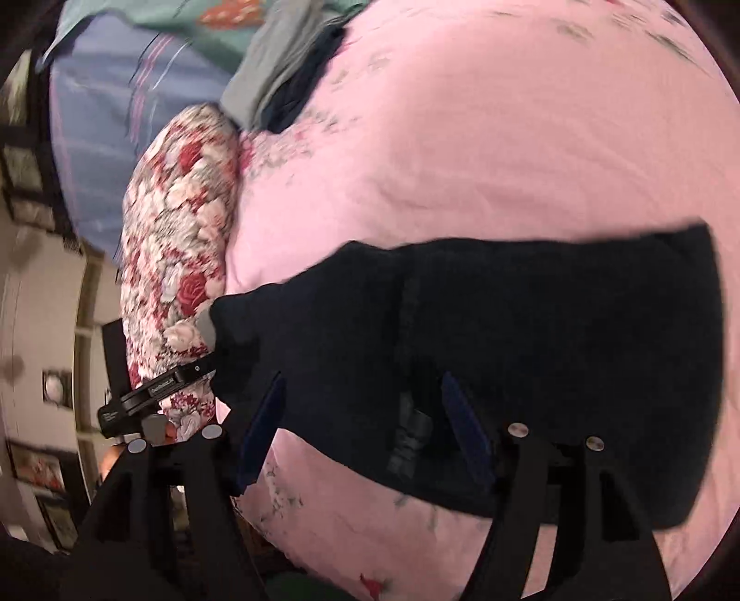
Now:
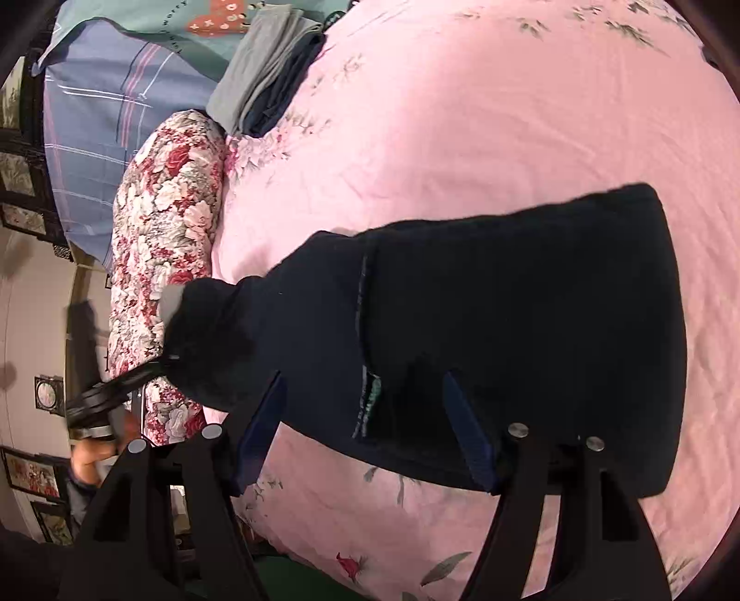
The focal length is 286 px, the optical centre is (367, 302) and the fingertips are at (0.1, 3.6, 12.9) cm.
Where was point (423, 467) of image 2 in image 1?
[457, 497]
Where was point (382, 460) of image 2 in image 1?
[415, 489]
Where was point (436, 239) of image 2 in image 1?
[496, 264]
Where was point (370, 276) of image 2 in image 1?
[413, 295]
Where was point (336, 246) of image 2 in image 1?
[372, 259]
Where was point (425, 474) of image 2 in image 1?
[459, 503]
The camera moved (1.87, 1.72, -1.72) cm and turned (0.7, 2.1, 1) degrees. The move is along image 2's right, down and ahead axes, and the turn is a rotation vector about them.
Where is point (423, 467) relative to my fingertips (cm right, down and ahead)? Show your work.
Match in image 1: (457, 497)
Lens distortion: too large to triangulate
Depth ~ 14.8 cm
Right of the camera ~ 3.4 cm
Down from the camera ~ 9.9 cm
Offset = (right, down, depth) - fingertips = (3.4, 9.9, 14.8) - (0.1, 3.6, 12.9) = (3.3, 6.3, 1.9) cm
Between the fingers? no
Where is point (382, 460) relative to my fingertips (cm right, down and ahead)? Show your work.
Match in image 1: (415, 489)
Lens distortion: too large to triangulate
Depth ~ 16.7 cm
Right of the camera ~ 1.0 cm
Down from the camera ~ 10.4 cm
Offset = (right, down, depth) - fingertips = (1.0, 10.4, 16.7) - (0.1, 3.6, 12.9) = (0.9, 6.8, 3.8) cm
Between the fingers? no
